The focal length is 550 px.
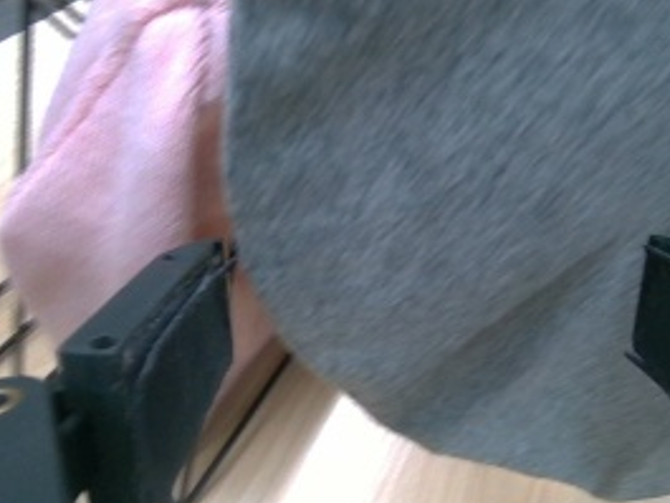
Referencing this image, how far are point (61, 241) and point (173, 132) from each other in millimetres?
47

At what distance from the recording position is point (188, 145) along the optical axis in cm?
13.5

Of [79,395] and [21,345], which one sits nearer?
[79,395]

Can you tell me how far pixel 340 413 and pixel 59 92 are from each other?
0.629ft

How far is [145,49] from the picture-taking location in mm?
137

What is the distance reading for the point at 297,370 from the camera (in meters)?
0.29

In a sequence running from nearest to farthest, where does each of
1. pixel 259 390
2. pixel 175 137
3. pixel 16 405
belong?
1. pixel 16 405
2. pixel 175 137
3. pixel 259 390

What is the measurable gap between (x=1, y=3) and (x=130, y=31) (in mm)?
1715

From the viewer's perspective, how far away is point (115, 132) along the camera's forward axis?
139mm

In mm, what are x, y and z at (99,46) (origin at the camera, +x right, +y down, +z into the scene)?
(-60, -53, 143)

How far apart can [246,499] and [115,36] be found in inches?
7.91

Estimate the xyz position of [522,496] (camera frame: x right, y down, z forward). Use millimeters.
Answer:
(89, 116, 256)

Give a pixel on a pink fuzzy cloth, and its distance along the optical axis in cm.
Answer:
(117,150), 13.9 cm

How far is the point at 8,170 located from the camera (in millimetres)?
367

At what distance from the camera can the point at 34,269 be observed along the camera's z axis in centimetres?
15.8

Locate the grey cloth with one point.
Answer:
(547, 163)

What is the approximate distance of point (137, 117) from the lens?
136 mm

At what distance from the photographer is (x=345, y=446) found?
0.880ft

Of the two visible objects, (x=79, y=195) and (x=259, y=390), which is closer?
(x=79, y=195)
